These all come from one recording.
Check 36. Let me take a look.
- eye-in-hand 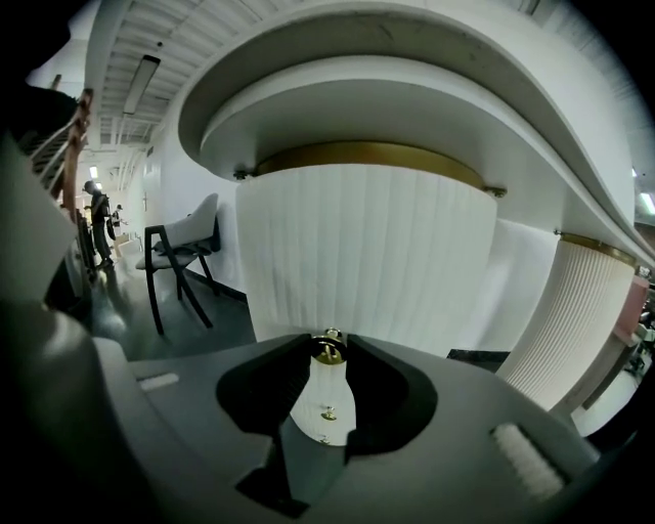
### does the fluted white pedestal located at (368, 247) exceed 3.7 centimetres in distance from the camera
Yes

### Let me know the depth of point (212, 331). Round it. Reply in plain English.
Roughly 72 centimetres.

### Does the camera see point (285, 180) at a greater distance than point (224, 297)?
No

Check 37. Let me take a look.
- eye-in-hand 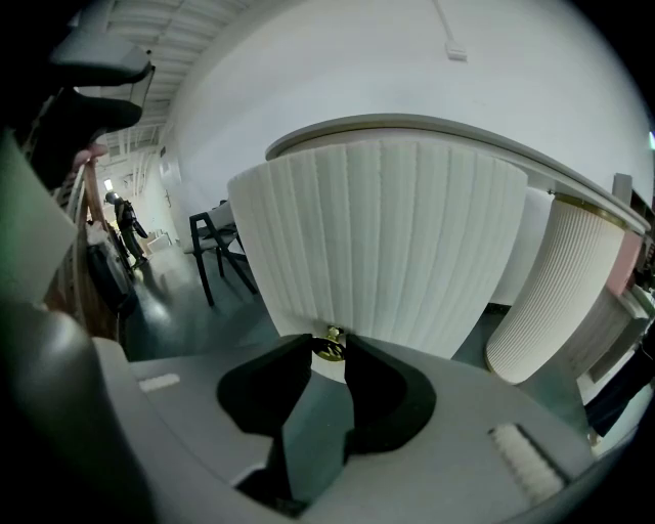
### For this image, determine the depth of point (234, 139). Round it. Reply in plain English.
That's 89 centimetres.

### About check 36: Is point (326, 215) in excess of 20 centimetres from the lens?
No

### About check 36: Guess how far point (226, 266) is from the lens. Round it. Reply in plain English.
Looks like 102 centimetres.

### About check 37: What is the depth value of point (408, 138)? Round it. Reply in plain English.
Maybe 14 centimetres.

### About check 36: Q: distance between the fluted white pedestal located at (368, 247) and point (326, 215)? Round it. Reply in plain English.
About 3 centimetres, straight-line.

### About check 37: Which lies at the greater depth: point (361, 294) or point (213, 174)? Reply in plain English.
The more distant is point (213, 174).

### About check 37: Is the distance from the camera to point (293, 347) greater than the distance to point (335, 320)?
No

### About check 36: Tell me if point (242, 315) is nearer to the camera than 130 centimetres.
Yes

